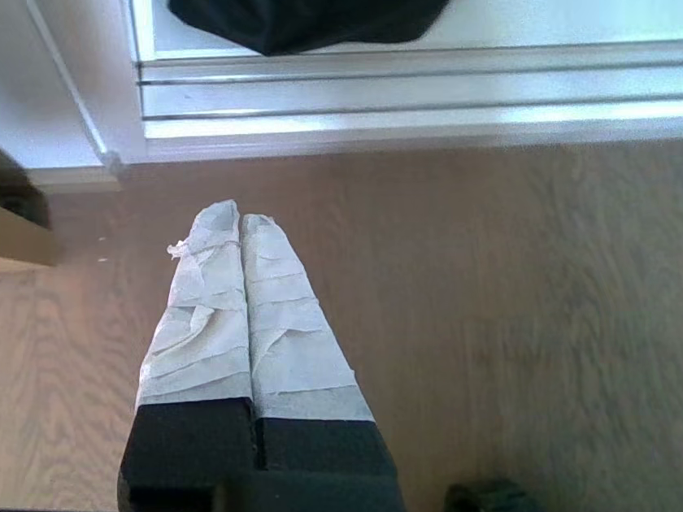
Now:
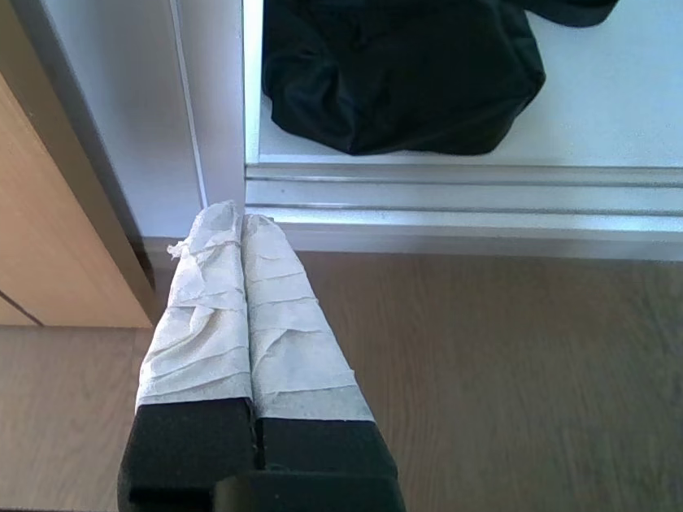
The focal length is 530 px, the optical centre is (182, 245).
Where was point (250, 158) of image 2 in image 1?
[145, 56]
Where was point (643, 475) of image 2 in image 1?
[525, 354]
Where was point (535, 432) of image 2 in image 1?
[440, 329]
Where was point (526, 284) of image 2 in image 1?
[442, 178]
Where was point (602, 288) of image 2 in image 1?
[512, 176]
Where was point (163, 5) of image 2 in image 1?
out of view
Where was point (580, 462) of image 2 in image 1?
[476, 351]
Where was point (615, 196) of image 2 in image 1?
[540, 82]
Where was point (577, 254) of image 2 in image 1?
[494, 143]
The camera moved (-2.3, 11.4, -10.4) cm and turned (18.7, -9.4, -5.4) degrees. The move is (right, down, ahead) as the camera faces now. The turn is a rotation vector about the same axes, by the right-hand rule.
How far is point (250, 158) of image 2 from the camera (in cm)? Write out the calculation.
Same point in image 1: (145, 56)
Lens distortion: small
Corrected for the turn = (145, 56) rotated by (-18.7, 9.4, 5.4) degrees = (241, 238)
Shift in y = 238 - 158 = 80 px
Pixels from centre = 238 - 245 = -7 px
Depth = (focal length * move down - pixels from centre * move ahead) / shift = (530 * 11.4 - (-7) * (-10.4)) / 80 = (6042 - 72.8) / 80 = 5969.2 / 80 = 74.6 cm
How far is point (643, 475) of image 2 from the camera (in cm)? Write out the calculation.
Same point in image 1: (525, 354)
Lens distortion: small
Corrected for the turn = (525, 354) rotated by (-18.7, 9.4, 5.4) degrees = (712, 639)
Shift in y = 639 - 475 = 164 px
Pixels from centre = 639 - 245 = 394 px
Depth = (focal length * move down - pixels from centre * move ahead) / shift = (530 * 11.4 - 394 * (-10.4)) / 164 = (6042 - (-4097.6)) / 164 = 10139.6 / 164 = 61.8 cm
